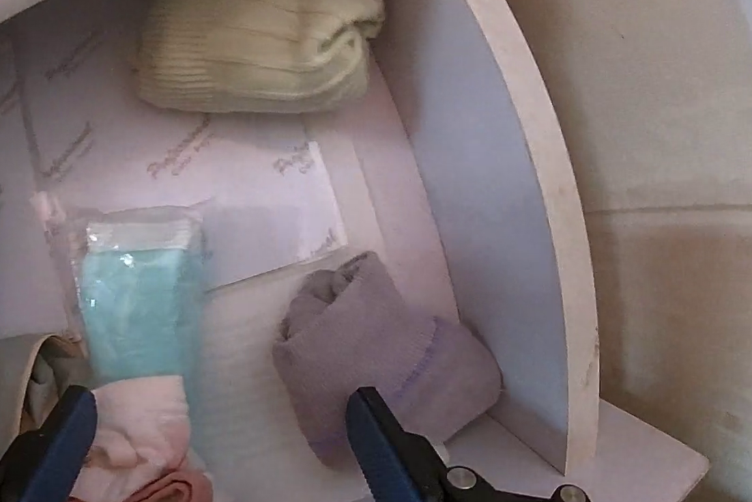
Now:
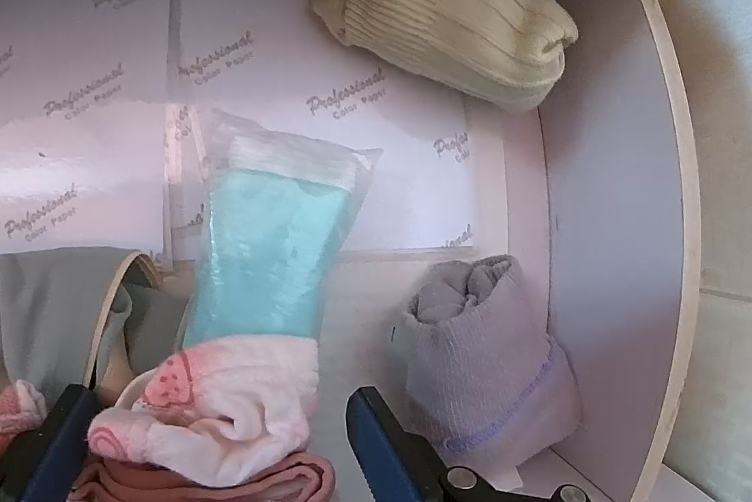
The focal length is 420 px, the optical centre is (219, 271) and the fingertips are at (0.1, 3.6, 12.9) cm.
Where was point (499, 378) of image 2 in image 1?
[362, 376]
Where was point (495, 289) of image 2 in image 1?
[342, 294]
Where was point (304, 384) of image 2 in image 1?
[166, 414]
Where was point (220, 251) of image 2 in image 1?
[89, 324]
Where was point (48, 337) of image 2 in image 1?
out of view
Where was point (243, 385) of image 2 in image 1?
[113, 423]
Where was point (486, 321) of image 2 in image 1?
[327, 328]
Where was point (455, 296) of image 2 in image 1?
[316, 306]
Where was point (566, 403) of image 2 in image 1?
[472, 375]
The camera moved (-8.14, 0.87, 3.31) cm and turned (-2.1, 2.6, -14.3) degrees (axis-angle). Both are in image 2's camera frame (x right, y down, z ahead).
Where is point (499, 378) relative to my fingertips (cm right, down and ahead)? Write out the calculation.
Match in image 1: (362, 376)
Lens distortion: too large to triangulate
Depth: about 16.1 cm
Right of the camera: about 13.3 cm
Down from the camera: about 5.0 cm
From the fingertips = (right, down, depth) - fingertips = (13.3, 5.0, 16.1) - (0.1, 3.6, 12.9) = (13.2, 1.4, 3.2) cm
Between the fingers? no
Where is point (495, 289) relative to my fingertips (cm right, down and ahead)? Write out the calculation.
Match in image 1: (342, 294)
Lens distortion: too large to triangulate
Depth: about 16.6 cm
Right of the camera: about 13.0 cm
Down from the camera: about 0.9 cm
From the fingertips = (right, down, depth) - fingertips = (13.0, 0.9, 16.6) - (0.1, 3.6, 12.9) = (12.9, -2.7, 3.7) cm
Between the fingers? no
